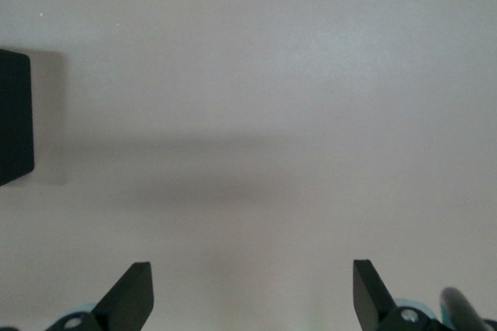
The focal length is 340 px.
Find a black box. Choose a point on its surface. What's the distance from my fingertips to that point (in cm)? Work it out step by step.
Where the fingertips would meet: at (252, 266), depth ≈ 16.4 cm
Black box: at (11, 97), depth ≈ 56.3 cm
Forward = object depth - fingertip depth = 56.3 - 16.4 = 39.9 cm
Right of the fingertips ≈ -42.8 cm
Down from the fingertips ≈ -13.5 cm
Straight-line distance = sqrt(forward^2 + right^2 + down^2) = sqrt(39.9^2 + (-42.8)^2 + (-13.5)^2) = 60.1 cm
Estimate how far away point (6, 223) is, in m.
0.672
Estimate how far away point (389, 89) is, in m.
0.610
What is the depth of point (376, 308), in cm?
11.6
